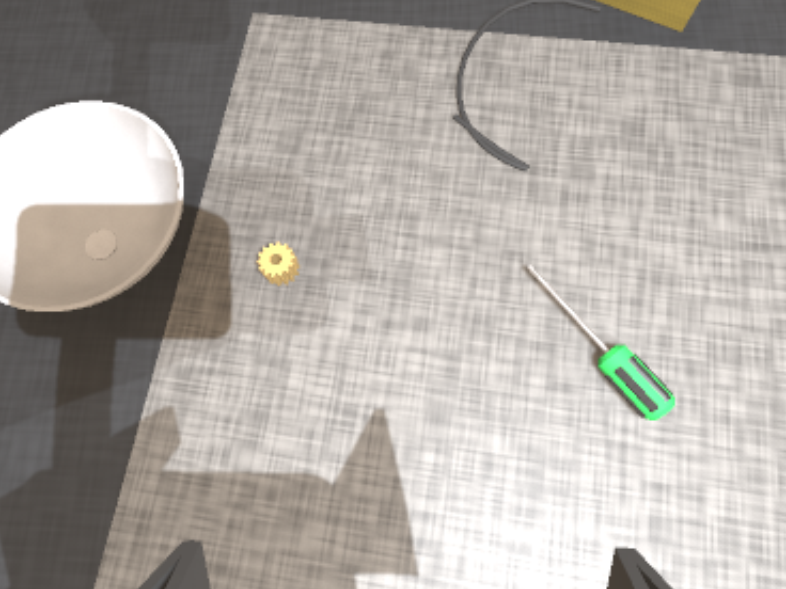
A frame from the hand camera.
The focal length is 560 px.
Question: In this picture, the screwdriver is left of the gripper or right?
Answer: Right

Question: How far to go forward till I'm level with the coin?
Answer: 0.268 metres

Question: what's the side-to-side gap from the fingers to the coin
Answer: 0.200 metres to the left

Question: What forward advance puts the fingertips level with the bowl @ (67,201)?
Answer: 0.291 metres

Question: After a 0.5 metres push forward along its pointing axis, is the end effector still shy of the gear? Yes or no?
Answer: No

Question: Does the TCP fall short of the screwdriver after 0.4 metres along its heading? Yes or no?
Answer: No

